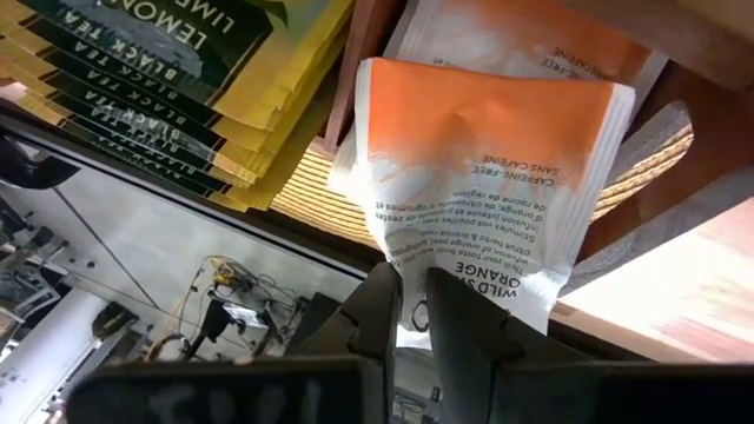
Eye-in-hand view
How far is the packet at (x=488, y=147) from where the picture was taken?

9.5 centimetres

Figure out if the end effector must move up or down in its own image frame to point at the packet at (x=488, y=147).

Up

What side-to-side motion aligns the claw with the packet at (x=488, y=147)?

Right by 1.7 centimetres

